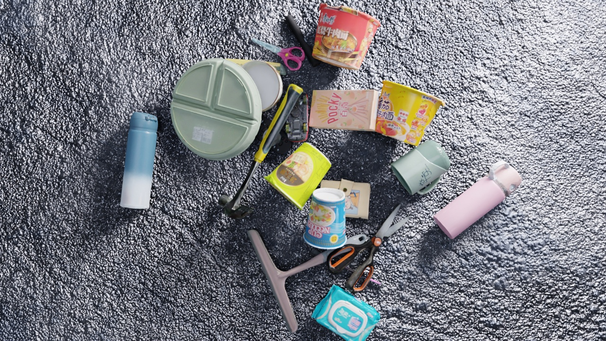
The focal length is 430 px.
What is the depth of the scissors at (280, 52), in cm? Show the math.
Edges: (251, 40), (303, 50)
Physical span across the view ≈ 12.2 cm
Span in pixels = sqrt((303 - 251)^2 + (50 - 40)^2) = 53 px
Depth = focal length * physical span / span in pixels = 430 * 12.2 / 53 = 99.0 cm
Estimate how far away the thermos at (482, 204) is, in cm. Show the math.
Edges: (442, 230), (514, 168)
Physical span across the view ≈ 20.8 cm
Span in pixels = sqrt((514 - 442)^2 + (230 - 168)^2) = 95 px
Depth = focal length * physical span / span in pixels = 430 * 20.8 / 95 = 94.1 cm
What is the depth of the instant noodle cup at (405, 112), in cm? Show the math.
Edges: (382, 83), (444, 105)
Physical span across the view ≈ 14.1 cm
Span in pixels = sqrt((444 - 382)^2 + (105 - 83)^2) = 66 px
Depth = focal length * physical span / span in pixels = 430 * 14.1 / 66 = 91.9 cm
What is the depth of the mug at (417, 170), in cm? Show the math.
Edges: (401, 183), (445, 153)
Physical span across the view ≈ 12.0 cm
Span in pixels = sqrt((445 - 401)^2 + (183 - 153)^2) = 53 px
Depth = focal length * physical span / span in pixels = 430 * 12.0 / 53 = 97.4 cm
